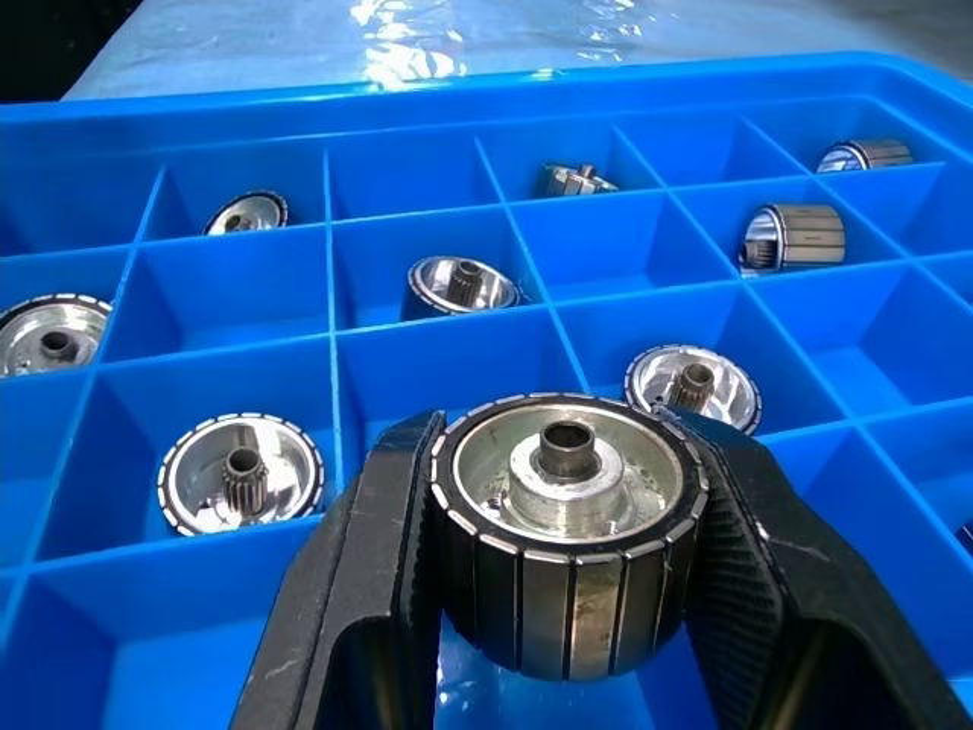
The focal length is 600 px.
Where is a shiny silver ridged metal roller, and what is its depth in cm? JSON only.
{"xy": [572, 498], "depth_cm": 6.9}
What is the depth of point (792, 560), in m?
0.061
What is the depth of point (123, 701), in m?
0.114
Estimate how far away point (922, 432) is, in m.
0.133
